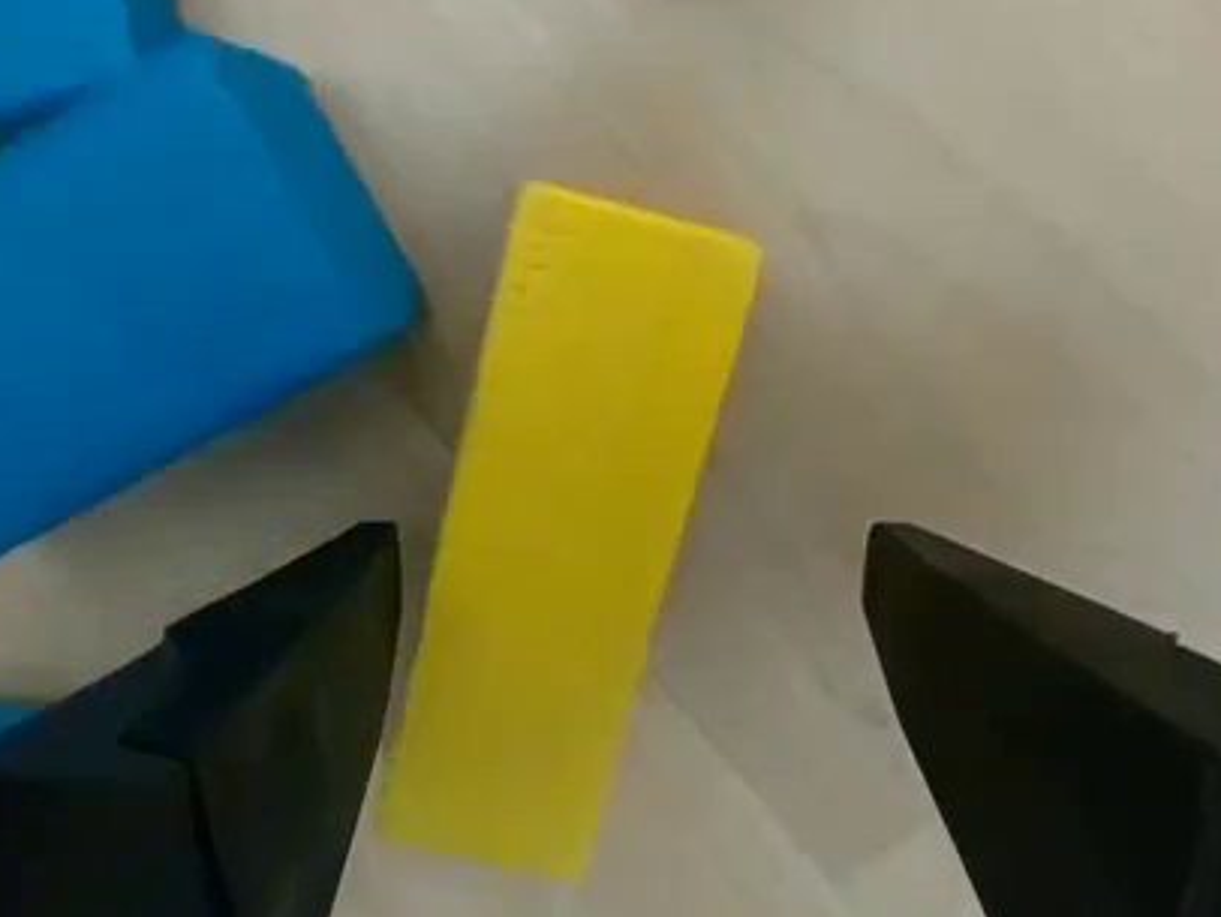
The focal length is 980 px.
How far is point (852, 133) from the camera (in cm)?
11.0
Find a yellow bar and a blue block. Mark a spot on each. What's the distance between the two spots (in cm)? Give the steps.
Yellow bar: at (572, 521), depth ≈ 10.3 cm
Blue block: at (40, 362), depth ≈ 8.9 cm
Offset in the image plane ≈ 5.2 cm
Depth offset = 10.3 - 8.9 = 1.4 cm
Total distance = √(offset in the image plane² + depth offset²) = √(5.2² + 1.4²) = 5.4 cm
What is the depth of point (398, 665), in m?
0.123
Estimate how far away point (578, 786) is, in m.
0.109
